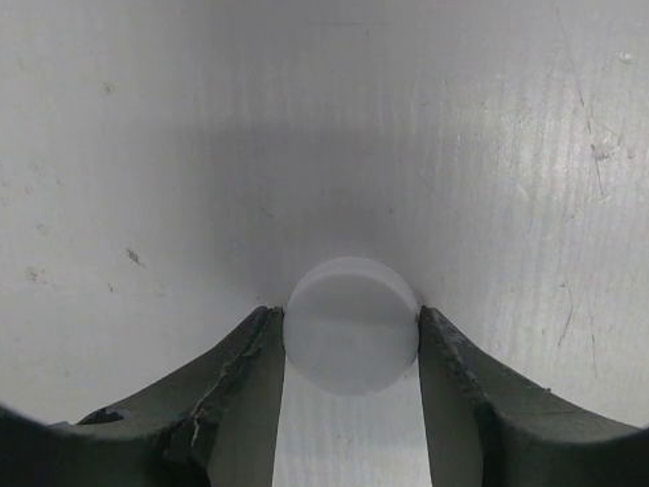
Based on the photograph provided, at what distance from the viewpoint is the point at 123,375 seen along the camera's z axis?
174 mm

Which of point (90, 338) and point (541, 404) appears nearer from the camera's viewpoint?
point (541, 404)

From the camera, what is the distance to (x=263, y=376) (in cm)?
11.2

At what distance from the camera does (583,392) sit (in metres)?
0.151

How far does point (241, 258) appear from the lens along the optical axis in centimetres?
15.6

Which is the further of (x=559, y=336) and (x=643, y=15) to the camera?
(x=559, y=336)

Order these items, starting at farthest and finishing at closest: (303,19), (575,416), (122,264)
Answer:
(122,264), (303,19), (575,416)

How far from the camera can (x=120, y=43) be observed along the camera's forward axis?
0.144m

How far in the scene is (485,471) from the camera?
0.070 m

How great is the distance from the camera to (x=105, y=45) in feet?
0.475

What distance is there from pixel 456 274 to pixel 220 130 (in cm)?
7.8

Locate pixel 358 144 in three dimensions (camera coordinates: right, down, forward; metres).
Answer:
(0.009, -0.027, 0.141)

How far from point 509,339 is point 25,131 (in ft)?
0.506

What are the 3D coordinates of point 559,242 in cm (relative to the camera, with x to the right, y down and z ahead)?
(6.5, 0.0, 14.0)

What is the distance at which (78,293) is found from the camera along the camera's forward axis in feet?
0.550

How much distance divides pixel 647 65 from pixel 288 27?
0.091m

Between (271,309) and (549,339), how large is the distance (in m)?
0.082

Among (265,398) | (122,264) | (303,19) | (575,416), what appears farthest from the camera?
(122,264)

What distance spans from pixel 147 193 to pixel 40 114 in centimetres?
3.7

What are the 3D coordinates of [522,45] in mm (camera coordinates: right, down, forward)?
(50, -50, 128)

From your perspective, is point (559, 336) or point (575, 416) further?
point (559, 336)

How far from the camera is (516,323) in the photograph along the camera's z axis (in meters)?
0.148

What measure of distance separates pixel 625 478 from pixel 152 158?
0.461ft
